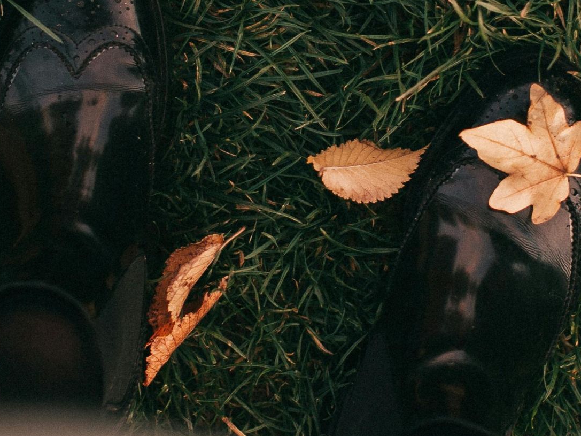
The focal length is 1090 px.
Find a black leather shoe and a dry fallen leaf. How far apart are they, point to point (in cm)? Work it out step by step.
Black leather shoe: at (78, 144), depth ≈ 57.0 cm
Dry fallen leaf: at (177, 298), depth ≈ 56.8 cm
Gap in the image plane ≈ 9.5 cm
Depth gap = 57.0 − 56.8 = 0.2 cm
Straight-line distance = √(gap in the image plane² + depth gap²) = √(9.5² + 0.2²) = 9.5 cm
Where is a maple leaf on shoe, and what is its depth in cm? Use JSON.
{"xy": [531, 157], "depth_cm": 57.3}
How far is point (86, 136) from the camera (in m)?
0.57
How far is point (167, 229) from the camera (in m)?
0.59
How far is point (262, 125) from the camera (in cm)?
57.7
